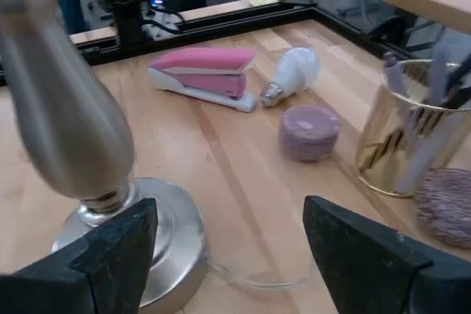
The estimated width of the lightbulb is 4.6 cm.
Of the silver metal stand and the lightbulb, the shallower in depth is the silver metal stand.
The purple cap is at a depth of 30.7 cm.
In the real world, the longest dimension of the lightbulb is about 7.3 cm.
